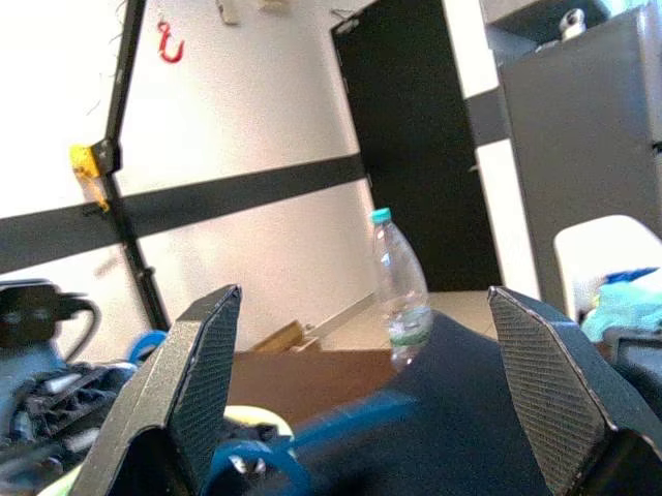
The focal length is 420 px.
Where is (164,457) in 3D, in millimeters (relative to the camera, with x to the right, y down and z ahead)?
(-28, 37, 68)

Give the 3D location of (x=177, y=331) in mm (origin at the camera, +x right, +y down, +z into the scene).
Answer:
(-31, 19, 82)

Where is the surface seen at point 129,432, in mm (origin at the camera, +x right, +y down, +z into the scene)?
(-31, 30, 64)

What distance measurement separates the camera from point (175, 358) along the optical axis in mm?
76

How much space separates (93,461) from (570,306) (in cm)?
117.3

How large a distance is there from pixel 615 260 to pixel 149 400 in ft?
4.038

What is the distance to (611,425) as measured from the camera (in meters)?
0.064

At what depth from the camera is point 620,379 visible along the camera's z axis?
0.071 metres

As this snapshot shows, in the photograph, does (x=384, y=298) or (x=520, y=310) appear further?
(x=384, y=298)

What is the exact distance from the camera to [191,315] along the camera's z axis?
87mm

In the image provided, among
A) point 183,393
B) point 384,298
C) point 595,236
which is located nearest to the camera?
point 183,393

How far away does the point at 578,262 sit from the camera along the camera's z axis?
1.036 metres

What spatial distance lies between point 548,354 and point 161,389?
7.3 centimetres

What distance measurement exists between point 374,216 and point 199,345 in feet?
1.860

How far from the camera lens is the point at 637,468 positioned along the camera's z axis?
63 millimetres

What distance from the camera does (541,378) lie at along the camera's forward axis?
84 millimetres

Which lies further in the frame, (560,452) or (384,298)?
(384,298)

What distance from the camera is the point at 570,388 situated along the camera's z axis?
0.242 feet

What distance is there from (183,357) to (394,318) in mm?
565

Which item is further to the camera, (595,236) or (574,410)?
(595,236)

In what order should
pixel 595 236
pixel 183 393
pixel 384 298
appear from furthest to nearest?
pixel 595 236 → pixel 384 298 → pixel 183 393

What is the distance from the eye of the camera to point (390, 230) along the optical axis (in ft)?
2.092

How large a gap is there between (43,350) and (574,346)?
31.2 cm
